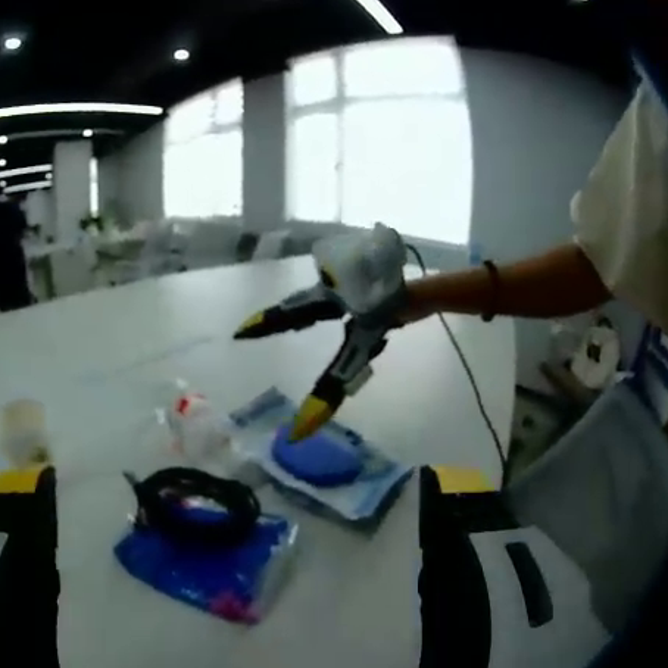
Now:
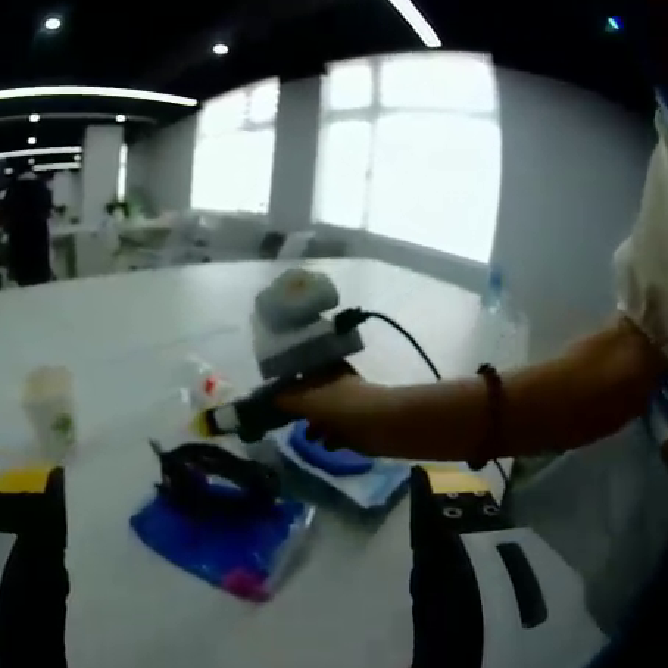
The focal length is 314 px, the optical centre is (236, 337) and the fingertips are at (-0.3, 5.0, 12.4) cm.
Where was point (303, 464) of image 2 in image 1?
[287, 479]
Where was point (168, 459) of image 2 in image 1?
[143, 490]
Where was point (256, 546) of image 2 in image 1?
[240, 567]
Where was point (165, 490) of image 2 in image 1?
[141, 526]
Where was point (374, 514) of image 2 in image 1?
[362, 525]
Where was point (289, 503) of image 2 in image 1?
[272, 522]
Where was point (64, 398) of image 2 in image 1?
[37, 432]
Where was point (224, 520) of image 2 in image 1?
[206, 545]
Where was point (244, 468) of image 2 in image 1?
[226, 488]
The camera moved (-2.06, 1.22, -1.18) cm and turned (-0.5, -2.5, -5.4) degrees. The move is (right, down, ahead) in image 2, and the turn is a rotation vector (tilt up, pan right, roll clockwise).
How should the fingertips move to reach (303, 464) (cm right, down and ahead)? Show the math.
Match in image 1: (287, 479)
Lens distortion: too large to triangulate
Estimated depth: about 30.1 cm
Right of the camera: about 7.0 cm
Down from the camera: about 13.2 cm
From the fingertips = (right, down, depth) - fingertips = (7.0, 13.2, 30.1) - (-0.3, 5.0, 12.4) = (7.3, 8.2, 17.7) cm
Would the fingertips close on that exact spot? no
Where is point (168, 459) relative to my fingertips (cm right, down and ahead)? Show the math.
Match in image 1: (143, 490)
Lens distortion: too large to triangulate
Estimated depth: about 23.4 cm
Right of the camera: about -5.4 cm
Down from the camera: about 9.8 cm
From the fingertips = (right, down, depth) - fingertips = (-5.4, 9.8, 23.4) - (-0.3, 5.0, 12.4) = (-5.1, 4.8, 11.0) cm
Would the fingertips close on that exact spot? no
